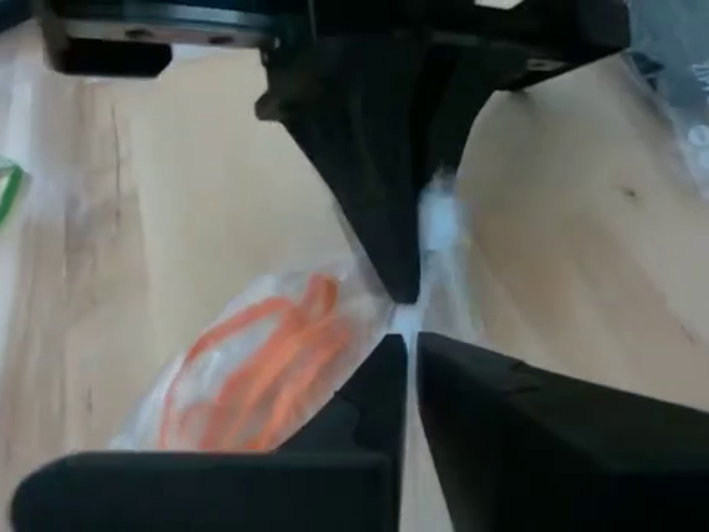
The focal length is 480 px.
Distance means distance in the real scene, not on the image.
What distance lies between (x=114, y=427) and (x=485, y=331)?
0.477 ft

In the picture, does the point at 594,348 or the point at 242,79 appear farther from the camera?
the point at 242,79

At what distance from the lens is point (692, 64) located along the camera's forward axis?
0.177 meters

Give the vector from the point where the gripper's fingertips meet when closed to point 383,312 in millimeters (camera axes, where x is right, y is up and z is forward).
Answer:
(-2, 2, 69)

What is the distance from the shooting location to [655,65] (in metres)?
0.185

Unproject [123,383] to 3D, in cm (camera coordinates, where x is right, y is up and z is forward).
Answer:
(-9.4, -4.8, 19.5)

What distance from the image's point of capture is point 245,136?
0.249 m

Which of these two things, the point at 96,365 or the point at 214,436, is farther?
the point at 96,365

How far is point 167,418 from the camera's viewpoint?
180 mm

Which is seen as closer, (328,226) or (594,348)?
(594,348)

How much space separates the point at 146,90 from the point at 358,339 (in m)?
0.222

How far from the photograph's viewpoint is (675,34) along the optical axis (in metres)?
0.185

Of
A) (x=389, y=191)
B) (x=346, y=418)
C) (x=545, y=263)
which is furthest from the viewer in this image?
(x=545, y=263)

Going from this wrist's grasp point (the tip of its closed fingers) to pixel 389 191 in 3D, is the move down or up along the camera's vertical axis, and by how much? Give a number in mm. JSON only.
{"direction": "up", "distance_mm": 42}

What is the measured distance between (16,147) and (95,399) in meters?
0.203

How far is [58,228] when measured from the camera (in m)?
0.255

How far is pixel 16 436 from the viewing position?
0.647ft

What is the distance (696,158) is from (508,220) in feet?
0.229

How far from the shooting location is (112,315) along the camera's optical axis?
21.5cm

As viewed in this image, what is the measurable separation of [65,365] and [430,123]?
18.2 cm

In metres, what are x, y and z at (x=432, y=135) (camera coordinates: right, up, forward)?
(0.024, 0.041, 0.150)

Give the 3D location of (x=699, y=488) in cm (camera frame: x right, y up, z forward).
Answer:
(2.5, -1.6, 3.4)

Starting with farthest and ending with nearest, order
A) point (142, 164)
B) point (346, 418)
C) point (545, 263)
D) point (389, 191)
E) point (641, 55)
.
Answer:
point (142, 164) → point (641, 55) → point (545, 263) → point (389, 191) → point (346, 418)

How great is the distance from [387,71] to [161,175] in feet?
0.535

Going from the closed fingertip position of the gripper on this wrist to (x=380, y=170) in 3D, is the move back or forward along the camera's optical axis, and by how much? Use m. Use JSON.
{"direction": "forward", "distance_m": 0.035}

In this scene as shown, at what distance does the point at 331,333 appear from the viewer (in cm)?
17.8

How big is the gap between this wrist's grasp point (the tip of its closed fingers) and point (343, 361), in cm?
6.7
